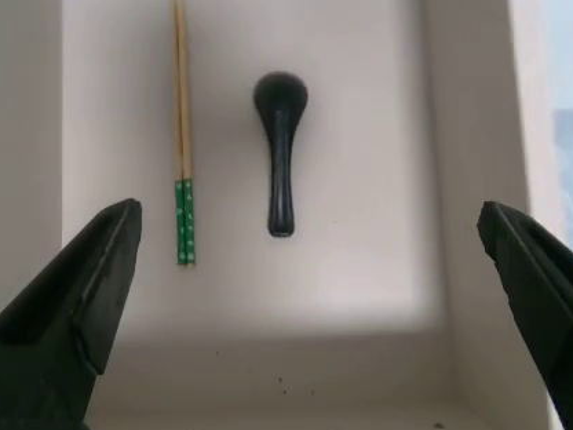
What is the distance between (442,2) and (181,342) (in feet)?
1.189

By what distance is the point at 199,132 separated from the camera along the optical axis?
0.400 metres

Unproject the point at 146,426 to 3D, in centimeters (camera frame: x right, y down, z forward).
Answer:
(-11.1, 16.9, 34.8)

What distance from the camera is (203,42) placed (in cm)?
40.5

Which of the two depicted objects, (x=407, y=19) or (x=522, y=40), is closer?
(x=522, y=40)

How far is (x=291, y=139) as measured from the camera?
38.5cm

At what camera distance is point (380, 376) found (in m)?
0.381

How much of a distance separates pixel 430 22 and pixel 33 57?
334 mm

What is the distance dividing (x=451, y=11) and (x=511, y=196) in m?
0.167

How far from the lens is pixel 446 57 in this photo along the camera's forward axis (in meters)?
0.371

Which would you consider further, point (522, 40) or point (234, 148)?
point (234, 148)

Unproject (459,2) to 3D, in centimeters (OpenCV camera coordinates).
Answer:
(13.5, -16.7, 35.3)

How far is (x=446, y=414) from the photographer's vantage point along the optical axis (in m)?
0.352

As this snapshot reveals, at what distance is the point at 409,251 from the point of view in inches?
15.54

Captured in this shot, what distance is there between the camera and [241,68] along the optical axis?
0.406 m

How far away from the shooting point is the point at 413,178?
40.4cm

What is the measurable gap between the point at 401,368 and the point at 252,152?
22.9 cm

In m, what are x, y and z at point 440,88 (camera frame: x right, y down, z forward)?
(0.130, -0.107, 0.383)

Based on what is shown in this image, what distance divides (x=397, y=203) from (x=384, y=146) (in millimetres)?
53

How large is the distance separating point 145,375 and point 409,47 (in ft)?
1.229
